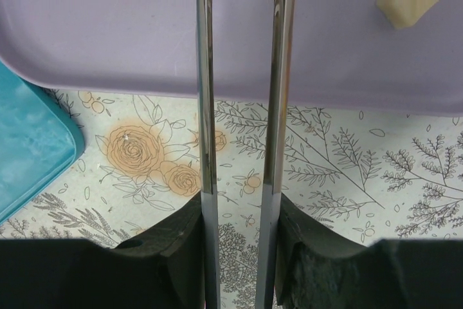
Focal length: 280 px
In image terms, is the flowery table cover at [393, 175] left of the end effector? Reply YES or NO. NO
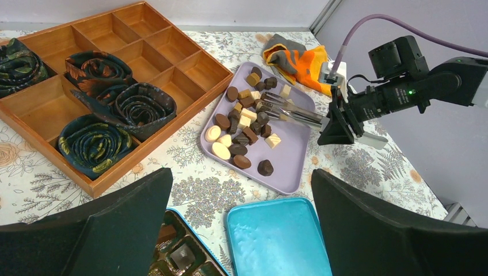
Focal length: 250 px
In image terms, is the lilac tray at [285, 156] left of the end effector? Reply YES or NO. NO
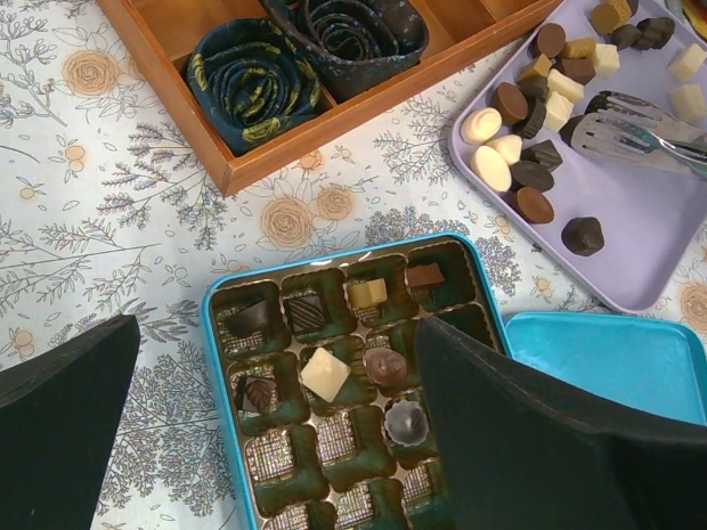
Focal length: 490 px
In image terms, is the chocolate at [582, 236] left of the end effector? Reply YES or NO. NO
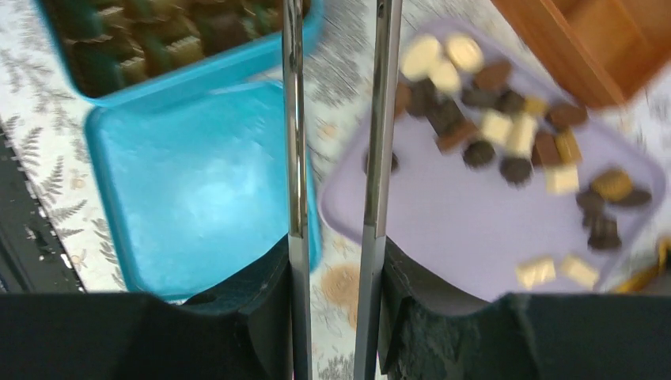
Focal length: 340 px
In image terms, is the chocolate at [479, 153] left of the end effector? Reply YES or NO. NO
